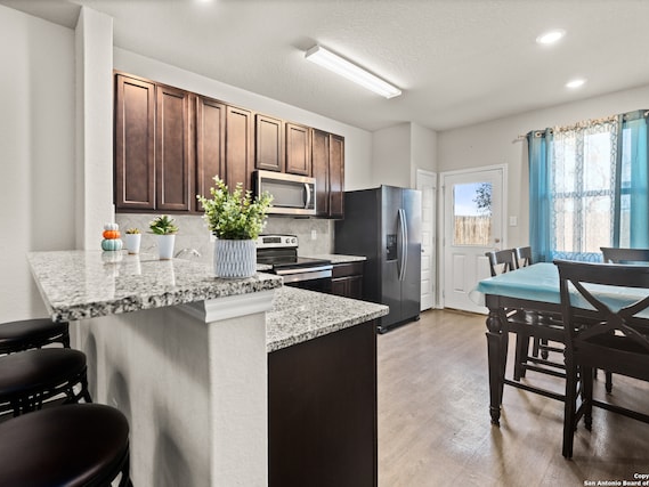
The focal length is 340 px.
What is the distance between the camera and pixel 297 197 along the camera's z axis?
12.2 ft

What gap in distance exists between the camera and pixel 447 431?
2.07 m

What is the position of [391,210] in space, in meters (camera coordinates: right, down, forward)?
(0.83, -0.41, 4.20)

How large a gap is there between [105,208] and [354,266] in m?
2.65

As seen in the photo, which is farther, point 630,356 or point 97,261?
point 630,356

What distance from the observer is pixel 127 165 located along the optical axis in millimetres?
2502

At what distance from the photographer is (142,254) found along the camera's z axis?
172 cm

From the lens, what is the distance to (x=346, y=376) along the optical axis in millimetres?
1143

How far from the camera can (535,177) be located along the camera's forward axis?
167 inches

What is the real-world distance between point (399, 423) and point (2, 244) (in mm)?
2877

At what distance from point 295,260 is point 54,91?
243 centimetres

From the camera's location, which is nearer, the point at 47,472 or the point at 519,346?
the point at 47,472

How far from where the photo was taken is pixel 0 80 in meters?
2.22

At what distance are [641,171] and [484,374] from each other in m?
2.74

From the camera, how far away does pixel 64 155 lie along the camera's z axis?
2.47 meters

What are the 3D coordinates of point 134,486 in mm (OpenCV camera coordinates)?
(-813, 1035, 1420)

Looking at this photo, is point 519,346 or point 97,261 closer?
point 97,261

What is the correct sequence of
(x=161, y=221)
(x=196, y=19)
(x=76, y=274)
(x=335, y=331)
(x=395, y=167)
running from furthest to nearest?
1. (x=395, y=167)
2. (x=196, y=19)
3. (x=161, y=221)
4. (x=335, y=331)
5. (x=76, y=274)

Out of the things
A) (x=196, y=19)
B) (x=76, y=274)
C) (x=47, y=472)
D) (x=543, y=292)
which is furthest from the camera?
(x=196, y=19)

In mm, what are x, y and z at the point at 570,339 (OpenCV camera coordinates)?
(1303, 507, 1818)

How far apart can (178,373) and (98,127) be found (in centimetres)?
217

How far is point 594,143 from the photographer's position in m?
3.88

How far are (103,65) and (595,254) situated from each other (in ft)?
16.5
